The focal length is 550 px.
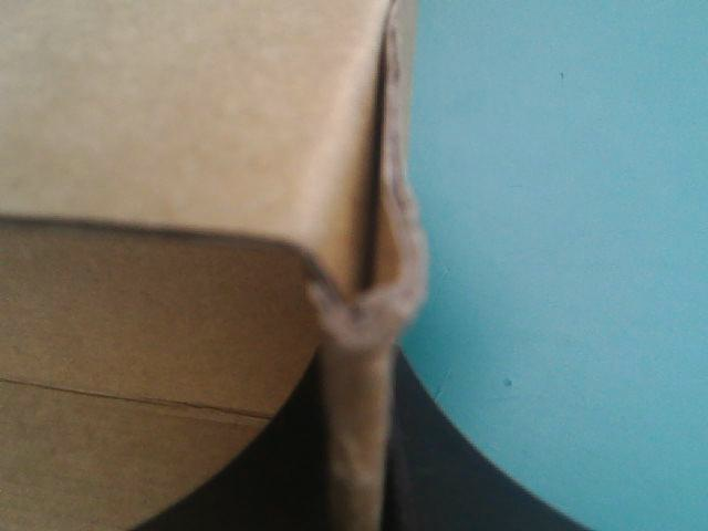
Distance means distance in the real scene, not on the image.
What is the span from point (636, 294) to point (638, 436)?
7.1 cm

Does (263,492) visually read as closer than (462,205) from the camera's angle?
Yes

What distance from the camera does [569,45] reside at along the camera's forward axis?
11.86 inches

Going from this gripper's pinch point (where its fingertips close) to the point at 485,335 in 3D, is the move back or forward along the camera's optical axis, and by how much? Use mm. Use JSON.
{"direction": "forward", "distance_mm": 172}

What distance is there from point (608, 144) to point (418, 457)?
0.265m

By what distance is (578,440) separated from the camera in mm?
283

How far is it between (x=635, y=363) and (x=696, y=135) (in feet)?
0.403

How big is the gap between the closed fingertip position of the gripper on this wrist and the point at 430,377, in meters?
0.184

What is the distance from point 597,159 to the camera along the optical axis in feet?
0.964

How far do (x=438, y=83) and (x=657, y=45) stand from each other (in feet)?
0.381

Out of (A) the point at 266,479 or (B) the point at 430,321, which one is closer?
(A) the point at 266,479

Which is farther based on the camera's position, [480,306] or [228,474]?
[480,306]

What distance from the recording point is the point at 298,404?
9.1cm

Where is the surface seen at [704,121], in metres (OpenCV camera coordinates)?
(0.183, -0.062, 0.288)

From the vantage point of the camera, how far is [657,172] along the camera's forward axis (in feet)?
0.949

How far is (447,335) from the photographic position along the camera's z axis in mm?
297

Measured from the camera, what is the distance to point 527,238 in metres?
0.295

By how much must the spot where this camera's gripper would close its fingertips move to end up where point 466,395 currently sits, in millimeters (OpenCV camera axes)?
(59, 51, 170)

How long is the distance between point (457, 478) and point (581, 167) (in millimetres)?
258

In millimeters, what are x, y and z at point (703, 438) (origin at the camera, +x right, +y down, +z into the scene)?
(175, 99, 275)

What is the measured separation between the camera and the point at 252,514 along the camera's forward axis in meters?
0.061

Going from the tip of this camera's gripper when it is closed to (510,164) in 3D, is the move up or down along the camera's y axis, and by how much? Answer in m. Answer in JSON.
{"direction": "up", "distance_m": 0.074}

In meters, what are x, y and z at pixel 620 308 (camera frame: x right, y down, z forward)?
(0.138, 0.035, 0.286)

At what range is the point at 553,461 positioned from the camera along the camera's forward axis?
11.15 inches

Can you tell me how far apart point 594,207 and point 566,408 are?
10.6 centimetres
